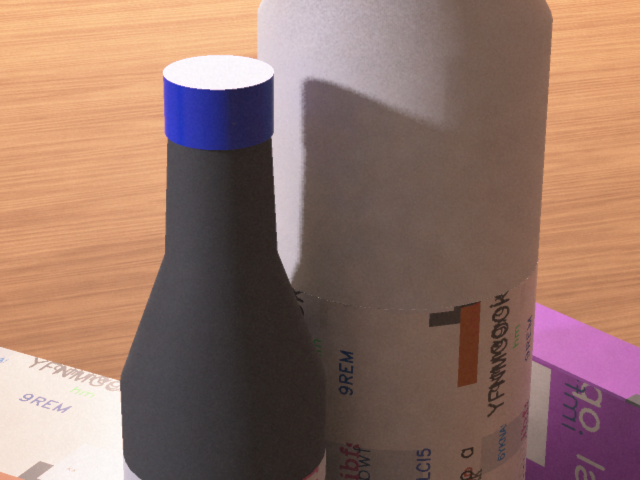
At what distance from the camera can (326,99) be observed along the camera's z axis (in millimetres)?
499

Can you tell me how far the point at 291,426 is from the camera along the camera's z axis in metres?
0.495

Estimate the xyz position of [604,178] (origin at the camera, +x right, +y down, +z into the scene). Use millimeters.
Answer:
(168, -36, 1043)

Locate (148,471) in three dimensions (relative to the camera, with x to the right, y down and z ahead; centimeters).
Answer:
(-4.9, 6.6, 50.1)

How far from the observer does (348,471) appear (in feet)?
1.778

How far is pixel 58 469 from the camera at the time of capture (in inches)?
27.64

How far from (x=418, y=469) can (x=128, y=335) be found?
333mm

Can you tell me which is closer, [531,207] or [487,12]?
[487,12]

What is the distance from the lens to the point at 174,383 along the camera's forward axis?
0.488m

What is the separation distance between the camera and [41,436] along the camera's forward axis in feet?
2.383

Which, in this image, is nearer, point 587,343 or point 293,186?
point 293,186

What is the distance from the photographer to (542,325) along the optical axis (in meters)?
0.650

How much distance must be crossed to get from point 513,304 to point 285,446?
87 millimetres

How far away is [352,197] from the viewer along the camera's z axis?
1.661ft

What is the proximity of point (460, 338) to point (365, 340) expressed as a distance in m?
0.028

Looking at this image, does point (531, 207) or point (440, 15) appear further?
point (531, 207)

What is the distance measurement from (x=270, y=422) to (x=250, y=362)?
18 millimetres
